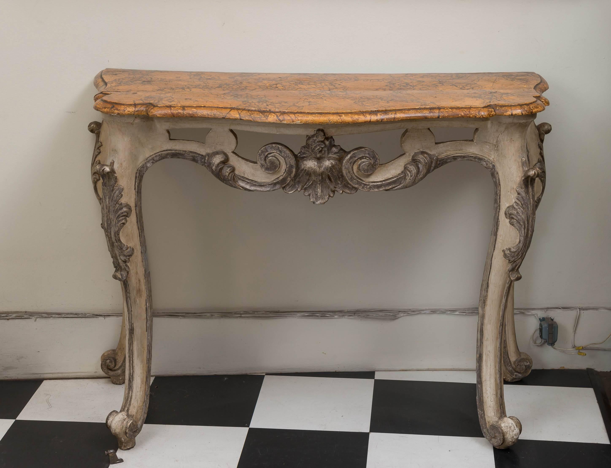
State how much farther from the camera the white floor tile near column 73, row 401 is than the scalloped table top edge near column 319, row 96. Approximately 0.5 metres
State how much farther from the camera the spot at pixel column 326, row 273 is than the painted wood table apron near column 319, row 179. Approximately 0.6 metres
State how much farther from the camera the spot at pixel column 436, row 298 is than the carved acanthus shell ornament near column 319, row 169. Approximately 0.6 metres
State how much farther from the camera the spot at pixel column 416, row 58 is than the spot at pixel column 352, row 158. Approximately 0.4 metres
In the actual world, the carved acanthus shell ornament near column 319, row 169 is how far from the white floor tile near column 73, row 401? Approximately 1.1 metres
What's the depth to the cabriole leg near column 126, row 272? Approximately 2.2 metres
